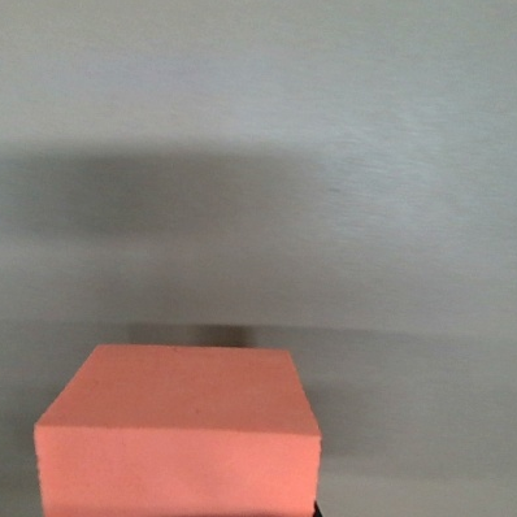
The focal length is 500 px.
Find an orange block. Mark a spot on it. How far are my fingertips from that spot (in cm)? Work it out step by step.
Where the fingertips would meet: pixel (189, 494), depth ≈ 16.4 cm
Orange block: pixel (181, 452), depth ≈ 10.6 cm
Forward = object depth - fingertip depth = 10.6 - 16.4 = -5.8 cm
Right of the fingertips ≈ 0.2 cm
Down from the fingertips ≈ -3.0 cm
Straight-line distance = √(forward² + right² + down²) = √((-5.8)² + 0.2² + (-3.0)²) = 6.5 cm
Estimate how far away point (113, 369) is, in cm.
13.8
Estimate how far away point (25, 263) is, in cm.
19.3
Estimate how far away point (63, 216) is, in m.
0.188
